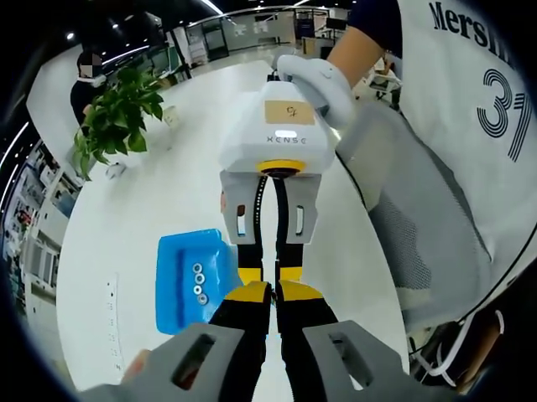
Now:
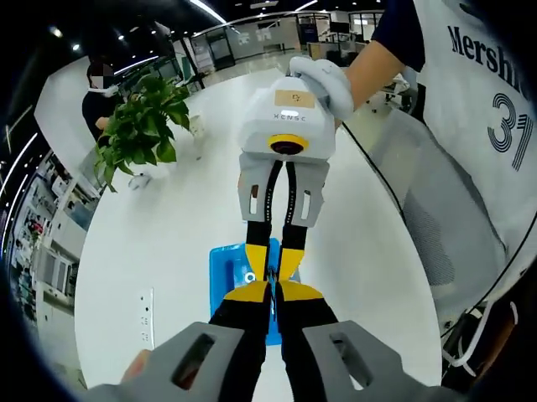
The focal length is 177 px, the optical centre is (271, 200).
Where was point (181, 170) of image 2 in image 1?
[152, 159]
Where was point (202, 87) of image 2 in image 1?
[189, 77]
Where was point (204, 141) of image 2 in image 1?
[177, 131]
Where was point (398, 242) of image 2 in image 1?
[362, 244]
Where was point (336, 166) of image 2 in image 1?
hidden
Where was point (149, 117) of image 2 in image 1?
[120, 109]
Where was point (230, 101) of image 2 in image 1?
[210, 92]
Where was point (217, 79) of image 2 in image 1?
[207, 70]
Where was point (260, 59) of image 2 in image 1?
[254, 51]
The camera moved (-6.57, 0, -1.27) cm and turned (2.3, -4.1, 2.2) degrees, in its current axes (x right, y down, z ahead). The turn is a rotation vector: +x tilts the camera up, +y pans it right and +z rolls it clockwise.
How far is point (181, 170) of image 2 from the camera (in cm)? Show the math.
Same point in image 1: (152, 159)
Lens distortion: too large to triangulate
Depth by eye ≈ 53.7 cm
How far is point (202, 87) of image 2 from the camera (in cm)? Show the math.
Same point in image 1: (189, 77)
Lens distortion: too large to triangulate
Depth by eye ≈ 133.9 cm
